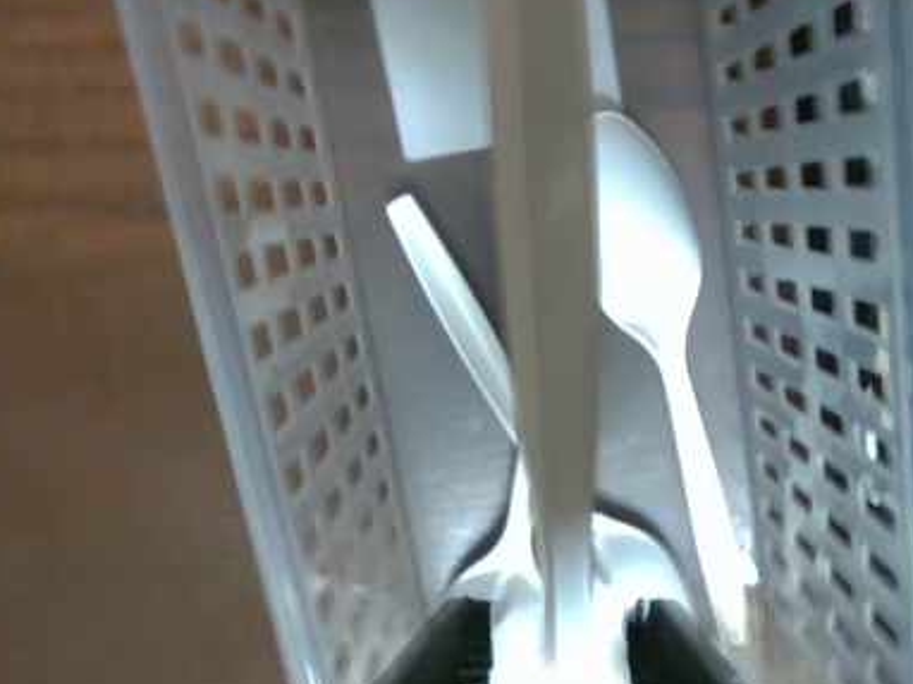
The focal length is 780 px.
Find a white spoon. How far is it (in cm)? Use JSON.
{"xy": [648, 240], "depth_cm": 20.7}
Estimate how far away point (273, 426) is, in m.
0.140
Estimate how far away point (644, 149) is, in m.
0.208
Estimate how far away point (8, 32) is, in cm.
19.8
